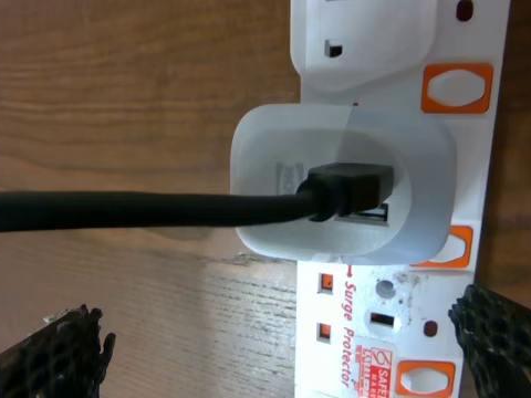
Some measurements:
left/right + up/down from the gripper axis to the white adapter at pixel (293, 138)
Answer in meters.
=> 0.008 meters to the right, 0.044 meters up
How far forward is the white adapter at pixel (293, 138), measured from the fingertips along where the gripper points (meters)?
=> 0.029 meters
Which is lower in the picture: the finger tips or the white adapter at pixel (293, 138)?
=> the finger tips
